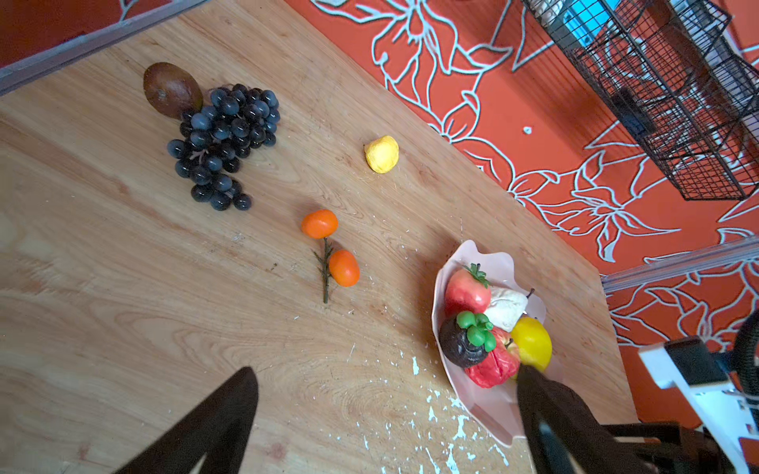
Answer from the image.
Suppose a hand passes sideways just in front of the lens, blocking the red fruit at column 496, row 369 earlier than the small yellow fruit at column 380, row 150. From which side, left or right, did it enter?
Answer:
right
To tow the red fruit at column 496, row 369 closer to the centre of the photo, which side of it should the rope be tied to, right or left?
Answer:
left
